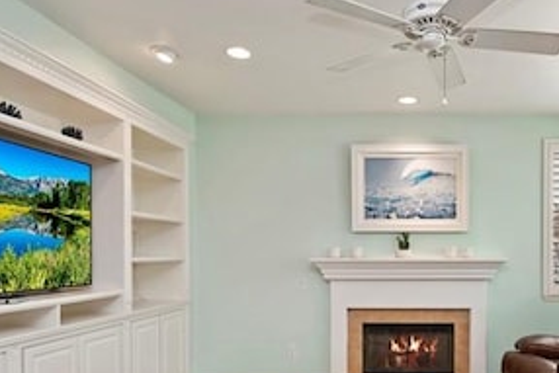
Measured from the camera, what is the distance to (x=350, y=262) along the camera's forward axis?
4.40m

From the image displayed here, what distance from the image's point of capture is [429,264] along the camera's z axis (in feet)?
13.8

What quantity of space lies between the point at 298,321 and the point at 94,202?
1.98 metres

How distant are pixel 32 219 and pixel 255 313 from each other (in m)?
2.11

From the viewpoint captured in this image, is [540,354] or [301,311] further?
[301,311]

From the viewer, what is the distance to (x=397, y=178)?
4.51 m

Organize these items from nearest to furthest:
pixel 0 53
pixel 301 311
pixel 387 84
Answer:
pixel 0 53 < pixel 387 84 < pixel 301 311

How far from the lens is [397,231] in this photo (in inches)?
177

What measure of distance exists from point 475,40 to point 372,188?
2456 mm

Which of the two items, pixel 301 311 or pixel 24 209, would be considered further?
pixel 301 311

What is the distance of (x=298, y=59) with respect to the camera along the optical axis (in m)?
3.46

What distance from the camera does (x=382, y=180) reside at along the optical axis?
4551 millimetres

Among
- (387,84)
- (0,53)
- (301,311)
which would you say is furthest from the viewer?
(301,311)

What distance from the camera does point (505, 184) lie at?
429cm

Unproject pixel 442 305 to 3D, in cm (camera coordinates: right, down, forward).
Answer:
(154, 111, 421)

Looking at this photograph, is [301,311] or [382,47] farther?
[301,311]

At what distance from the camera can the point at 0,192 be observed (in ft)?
10.3

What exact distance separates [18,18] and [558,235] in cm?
423

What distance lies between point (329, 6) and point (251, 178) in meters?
2.95

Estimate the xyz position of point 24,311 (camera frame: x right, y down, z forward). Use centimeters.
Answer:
(-141, 76, 321)

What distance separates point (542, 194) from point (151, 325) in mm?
3622

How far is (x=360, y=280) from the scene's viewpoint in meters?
4.43

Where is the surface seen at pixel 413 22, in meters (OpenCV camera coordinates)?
(0.62, -0.73, 2.20)
